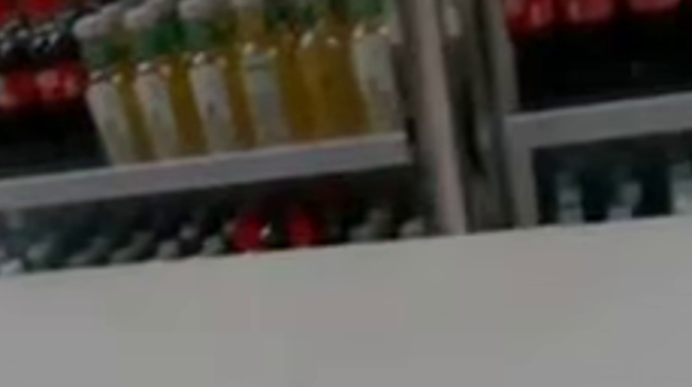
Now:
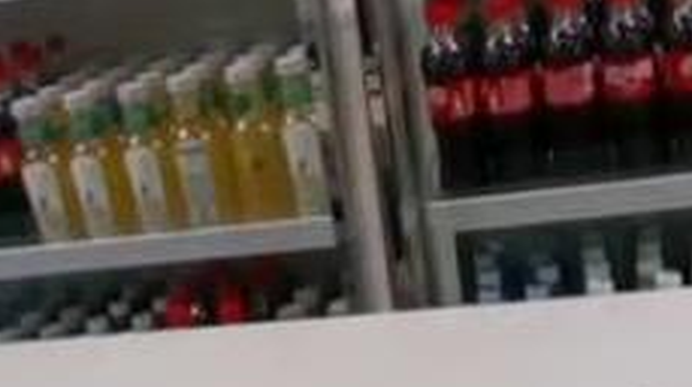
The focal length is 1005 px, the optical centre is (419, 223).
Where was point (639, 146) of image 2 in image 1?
out of view
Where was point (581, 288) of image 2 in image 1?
[667, 206]
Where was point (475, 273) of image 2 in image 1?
[555, 191]
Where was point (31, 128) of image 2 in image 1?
[94, 47]
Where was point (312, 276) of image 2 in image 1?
[384, 196]
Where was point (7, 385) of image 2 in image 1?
[71, 315]
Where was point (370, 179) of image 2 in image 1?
[442, 94]
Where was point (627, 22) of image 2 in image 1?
out of view
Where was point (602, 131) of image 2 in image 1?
out of view
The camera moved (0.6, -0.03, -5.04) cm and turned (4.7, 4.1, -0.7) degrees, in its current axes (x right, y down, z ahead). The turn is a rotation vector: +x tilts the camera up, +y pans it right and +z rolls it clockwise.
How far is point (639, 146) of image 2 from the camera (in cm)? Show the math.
In image 1: out of view, so can't triangulate
Estimated depth ≈ 118.7 cm
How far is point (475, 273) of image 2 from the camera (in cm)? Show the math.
In image 1: (555, 191)
Lens distortion: small
Without the rotation = (555, 191) rotated by (-4.7, -4.1, 0.7) degrees = (482, 275)
Parallax in x = 482 − 475 = 7 px, too small to triangulate
Estimated depth ≈ 137.7 cm
